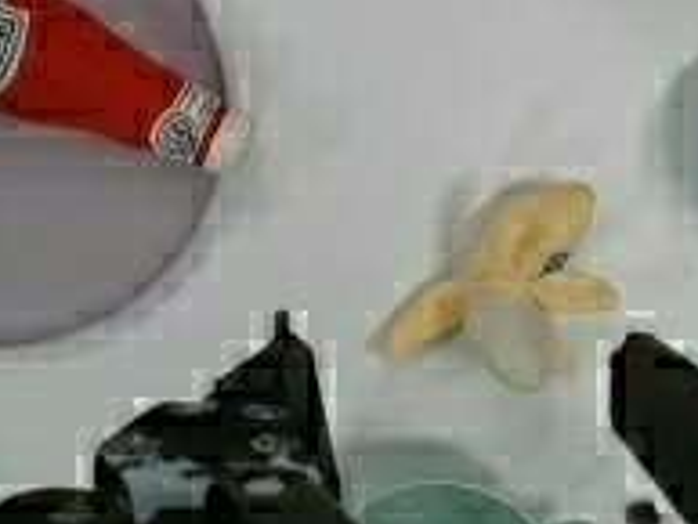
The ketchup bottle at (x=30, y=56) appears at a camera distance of 20.1 inches.
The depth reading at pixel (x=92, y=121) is 20.6 inches.
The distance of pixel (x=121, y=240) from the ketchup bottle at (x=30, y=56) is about 4.1 inches.
